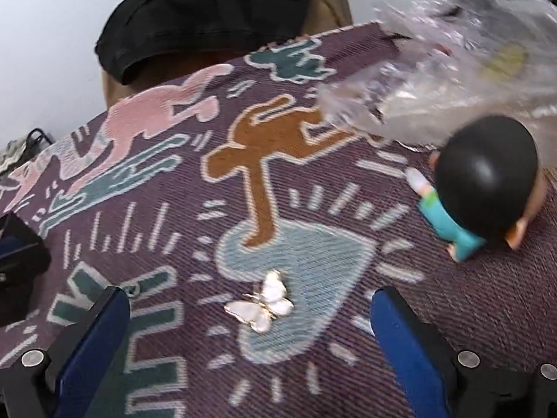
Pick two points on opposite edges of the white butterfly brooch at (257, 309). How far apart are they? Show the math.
Physical span ≈ 3.6 cm
Edges: (241, 322), (286, 288)
Apparent span = √((286 − 241)² + (322 − 288)²) = 56 px
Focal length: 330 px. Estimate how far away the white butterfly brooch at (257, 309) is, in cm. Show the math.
Distance = focal length × physical span ÷ apparent span = 330 × 3.6 ÷ 56 = 21.2 cm
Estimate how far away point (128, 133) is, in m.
0.441
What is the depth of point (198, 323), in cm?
21.1
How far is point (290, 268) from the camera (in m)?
0.215
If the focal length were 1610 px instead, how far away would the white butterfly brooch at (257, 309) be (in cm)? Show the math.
Distance = focal length × physical span ÷ apparent span = 1610 × 3.6 ÷ 56 = 103.5 cm
